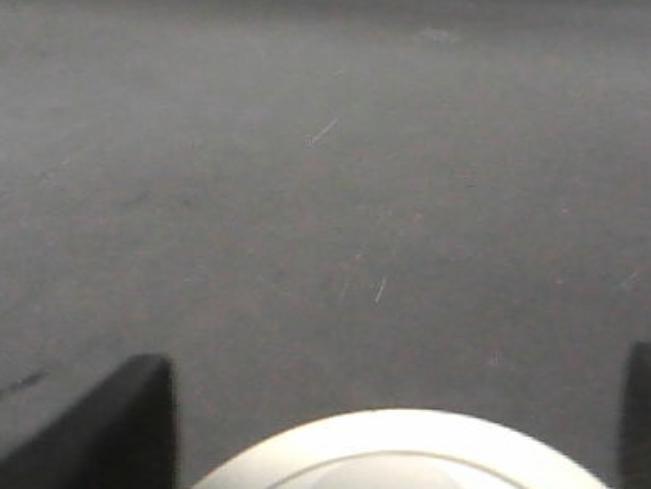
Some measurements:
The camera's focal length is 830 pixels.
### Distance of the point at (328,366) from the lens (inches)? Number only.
10.7

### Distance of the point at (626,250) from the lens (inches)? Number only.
12.1

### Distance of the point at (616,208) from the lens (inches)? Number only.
13.1

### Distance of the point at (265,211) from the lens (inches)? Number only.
14.2

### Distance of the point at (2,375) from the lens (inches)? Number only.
11.3

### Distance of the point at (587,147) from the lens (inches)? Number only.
14.9

